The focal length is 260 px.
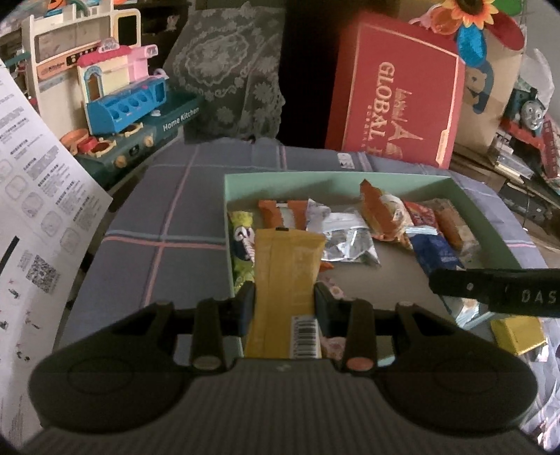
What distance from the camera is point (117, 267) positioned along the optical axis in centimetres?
25.7

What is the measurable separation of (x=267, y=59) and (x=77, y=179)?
0.68 meters

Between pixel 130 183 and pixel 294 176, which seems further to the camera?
pixel 130 183

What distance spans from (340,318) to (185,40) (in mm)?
1142

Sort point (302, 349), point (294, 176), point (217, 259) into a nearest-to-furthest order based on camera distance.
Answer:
point (302, 349) < point (217, 259) < point (294, 176)

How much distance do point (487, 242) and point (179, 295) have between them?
42.9cm

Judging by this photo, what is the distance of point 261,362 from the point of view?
0.198 ft

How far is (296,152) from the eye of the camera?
0.48 m

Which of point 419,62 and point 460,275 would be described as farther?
point 419,62

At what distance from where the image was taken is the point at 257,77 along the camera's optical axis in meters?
0.76

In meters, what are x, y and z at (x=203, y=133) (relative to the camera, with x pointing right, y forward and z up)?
(-0.316, 0.962, 0.360)

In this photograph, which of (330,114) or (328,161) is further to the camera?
(330,114)

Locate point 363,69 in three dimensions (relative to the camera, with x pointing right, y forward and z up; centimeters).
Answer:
(18.6, 50.1, 35.5)

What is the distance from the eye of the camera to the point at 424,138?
551 mm

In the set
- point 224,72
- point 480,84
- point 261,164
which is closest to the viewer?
point 261,164

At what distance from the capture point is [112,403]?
0.124 ft

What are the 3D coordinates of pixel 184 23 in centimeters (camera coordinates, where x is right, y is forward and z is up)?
(-43.7, 84.2, 89.0)

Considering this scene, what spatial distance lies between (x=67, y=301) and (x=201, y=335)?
355 mm

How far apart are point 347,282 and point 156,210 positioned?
0.27m

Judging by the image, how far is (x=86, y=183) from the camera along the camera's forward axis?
1.280 feet

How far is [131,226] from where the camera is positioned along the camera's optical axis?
30.3 centimetres

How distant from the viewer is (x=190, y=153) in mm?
447

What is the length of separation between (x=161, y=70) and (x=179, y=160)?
1.898 feet
